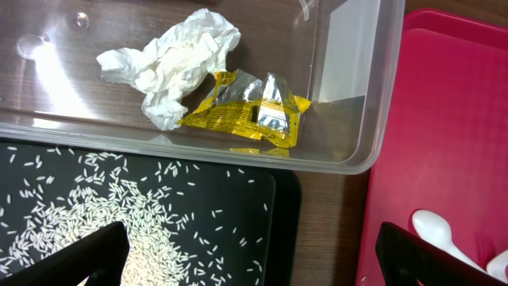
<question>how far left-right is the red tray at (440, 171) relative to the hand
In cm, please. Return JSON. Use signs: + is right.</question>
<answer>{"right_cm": 20.4}</answer>
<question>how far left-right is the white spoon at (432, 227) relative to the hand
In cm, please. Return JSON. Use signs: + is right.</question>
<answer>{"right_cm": 19.0}</answer>
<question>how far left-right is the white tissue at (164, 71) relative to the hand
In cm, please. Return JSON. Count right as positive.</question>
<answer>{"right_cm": -6.7}</answer>
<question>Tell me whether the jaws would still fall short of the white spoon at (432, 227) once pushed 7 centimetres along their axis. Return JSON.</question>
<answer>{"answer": true}</answer>
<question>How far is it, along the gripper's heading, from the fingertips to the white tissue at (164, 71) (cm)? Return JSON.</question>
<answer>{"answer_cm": 12.6}</answer>
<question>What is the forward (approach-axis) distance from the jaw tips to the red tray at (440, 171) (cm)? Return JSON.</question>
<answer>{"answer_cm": 16.7}</answer>
